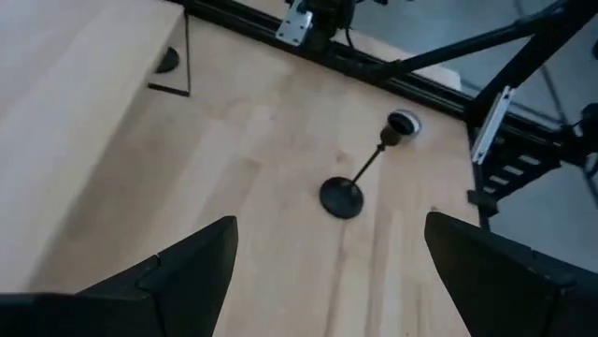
<question>From this vantage point, how far off is the white cup at (403, 122)?
(a) 59 centimetres
(b) 18 centimetres
(c) 10 centimetres
(d) 33 centimetres</question>
<answer>d</answer>
<question>From this vantage point, how far off is the spot at pixel (131, 182)?
(a) 11 centimetres
(b) 21 centimetres
(c) 6 centimetres
(d) 38 centimetres</question>
<answer>d</answer>
<question>From this vantage point, how far off is the holder at (353, 185)?
(a) 45 centimetres
(b) 98 centimetres</question>
<answer>a</answer>
<question>From this vantage point, how far off is the spot at pixel (161, 227)?
(a) 21 centimetres
(b) 36 centimetres
(c) 7 centimetres
(d) 12 centimetres</question>
<answer>b</answer>
